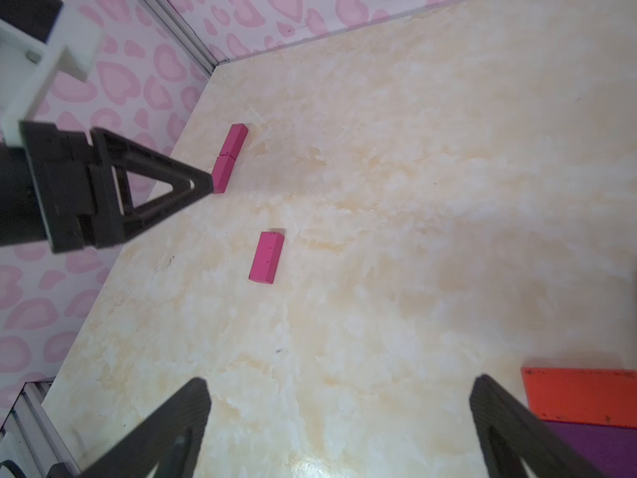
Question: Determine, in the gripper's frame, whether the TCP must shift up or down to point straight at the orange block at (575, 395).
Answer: Down

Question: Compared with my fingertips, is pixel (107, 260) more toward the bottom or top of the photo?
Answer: Top

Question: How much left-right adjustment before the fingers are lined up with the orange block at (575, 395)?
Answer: Right by 6.2 in

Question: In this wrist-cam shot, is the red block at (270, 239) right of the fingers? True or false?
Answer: False

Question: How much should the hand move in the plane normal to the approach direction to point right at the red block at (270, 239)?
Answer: Left by 3.3 in, down by 2.6 in

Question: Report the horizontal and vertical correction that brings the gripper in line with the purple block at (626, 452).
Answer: Right by 6.7 in, down by 3.4 in

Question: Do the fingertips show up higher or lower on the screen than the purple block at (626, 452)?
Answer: Higher

